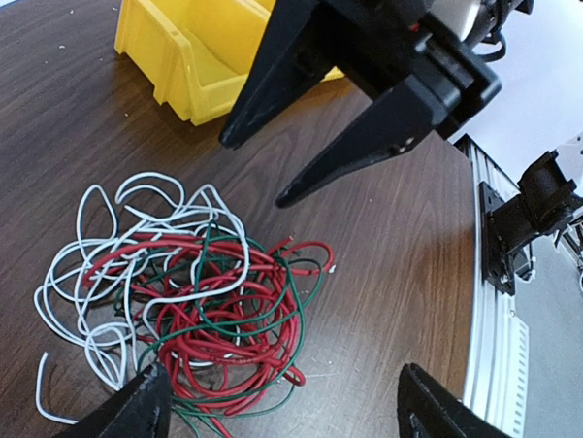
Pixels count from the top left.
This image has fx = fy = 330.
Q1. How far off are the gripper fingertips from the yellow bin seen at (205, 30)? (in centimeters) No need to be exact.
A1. About 38 centimeters.

